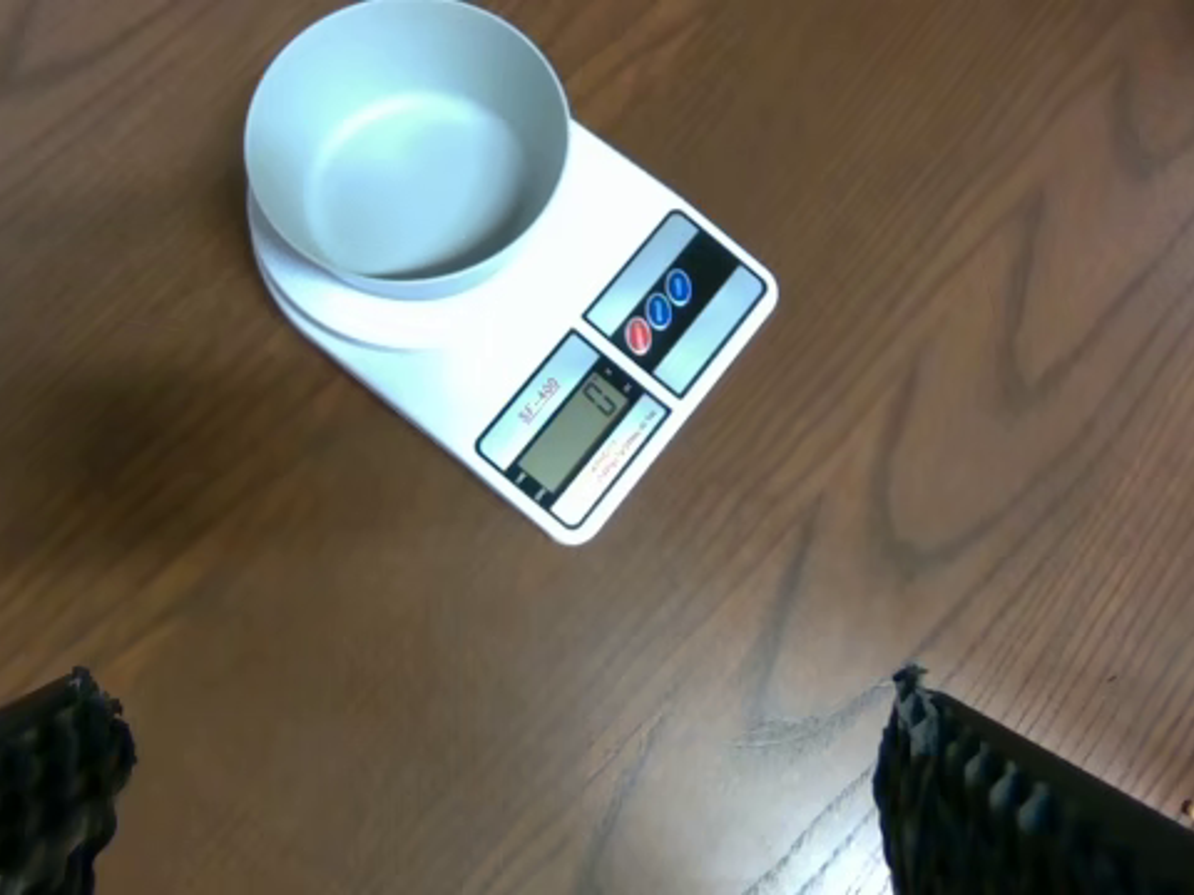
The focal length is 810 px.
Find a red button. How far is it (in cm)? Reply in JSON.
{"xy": [638, 331], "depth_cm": 34.9}
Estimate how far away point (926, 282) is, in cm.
37.5
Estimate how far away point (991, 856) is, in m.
0.08
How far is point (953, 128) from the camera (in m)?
0.39
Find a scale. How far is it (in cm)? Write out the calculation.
Pixel: (548, 369)
Edges: (391, 406), (605, 144)
Size in pixels = √((605 − 391)² + (406 − 144)²) = 338 px
Actual size ≈ 15.3 cm
Distance = focal length × actual size / size in pixels = 810 × 15.3 / 338 = 36.7 cm
